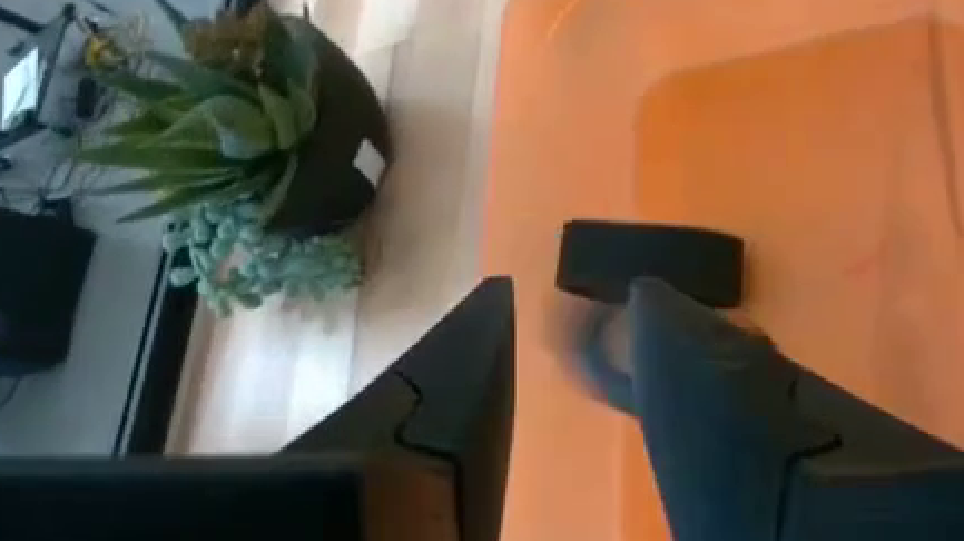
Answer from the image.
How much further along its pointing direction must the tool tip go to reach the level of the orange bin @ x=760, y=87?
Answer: 5.2 in
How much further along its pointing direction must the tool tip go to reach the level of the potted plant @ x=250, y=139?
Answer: 5.6 in
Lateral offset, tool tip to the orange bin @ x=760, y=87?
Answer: 2.8 in right
